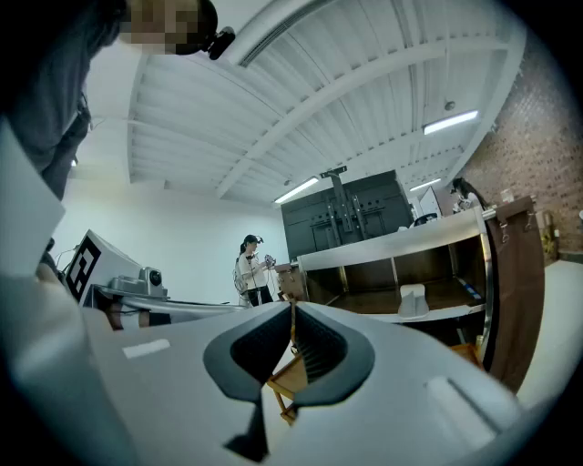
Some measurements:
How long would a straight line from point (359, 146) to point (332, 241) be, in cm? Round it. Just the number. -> 242
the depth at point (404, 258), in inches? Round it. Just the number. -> 27
